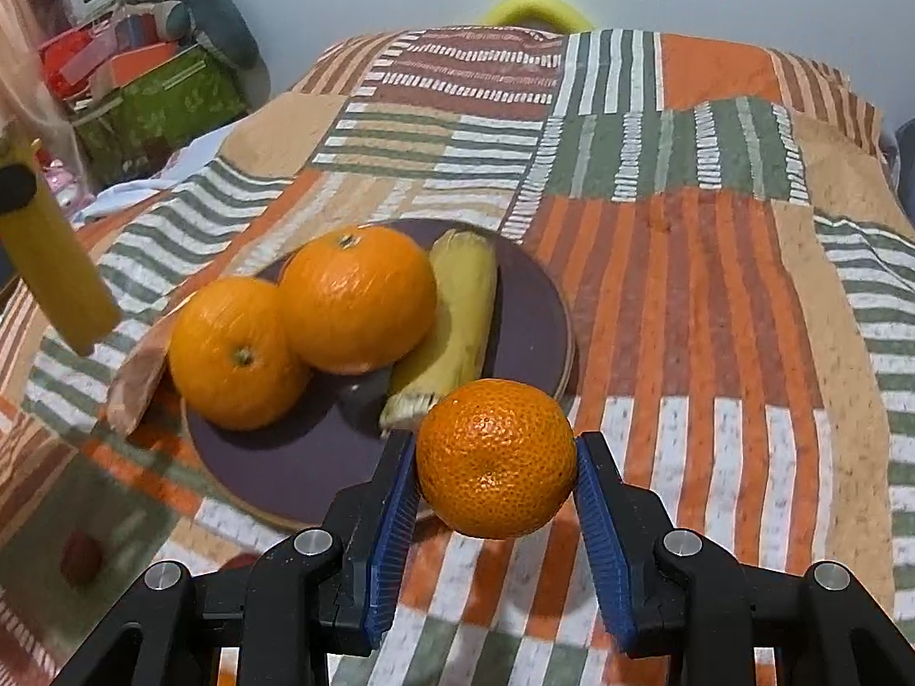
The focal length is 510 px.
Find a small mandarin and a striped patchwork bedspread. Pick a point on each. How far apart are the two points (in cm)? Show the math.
Small mandarin: at (497, 468), depth ≈ 9.9 cm
Striped patchwork bedspread: at (713, 289), depth ≈ 25.6 cm
Gap in the image plane ≈ 12.7 cm
Depth gap = 25.6 - 9.9 = 15.7 cm
Total distance = √(gap in the image plane² + depth gap²) = √(12.7² + 15.7²) = 20.2 cm
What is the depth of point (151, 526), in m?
0.19
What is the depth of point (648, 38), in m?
0.46
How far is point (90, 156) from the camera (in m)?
1.22
